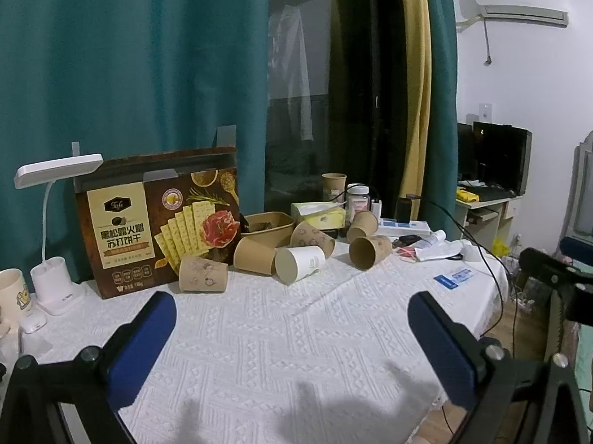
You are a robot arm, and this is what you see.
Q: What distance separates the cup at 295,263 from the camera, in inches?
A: approx. 19.9 inches
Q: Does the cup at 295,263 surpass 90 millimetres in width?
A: no
